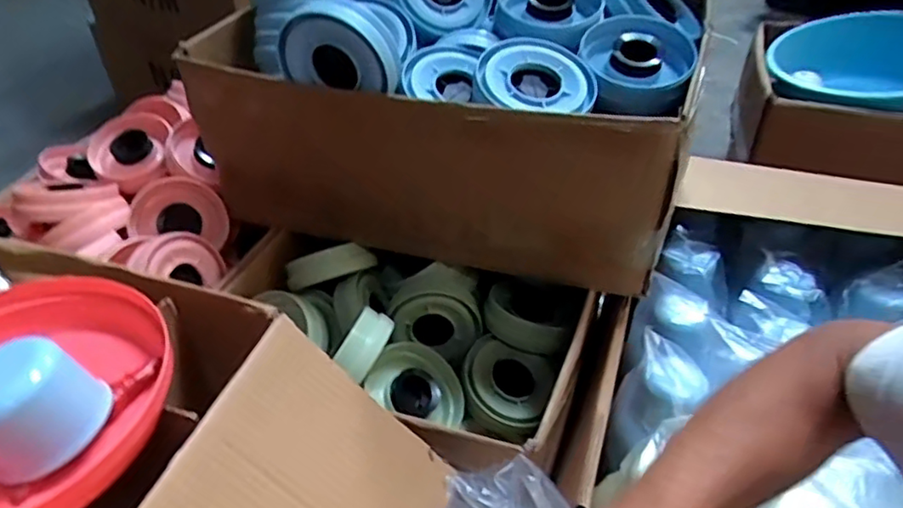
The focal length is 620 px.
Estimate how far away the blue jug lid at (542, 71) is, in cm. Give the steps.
Edges: (475, 71), (597, 84)
Physical span ≈ 13.8 cm
Span in pixels = √((597 − 475)² + (84 − 71)²) = 123 px
Distance from the camera = focal length × physical span ÷ span in pixels = 620 × 13.8 ÷ 123 = 69.6 cm
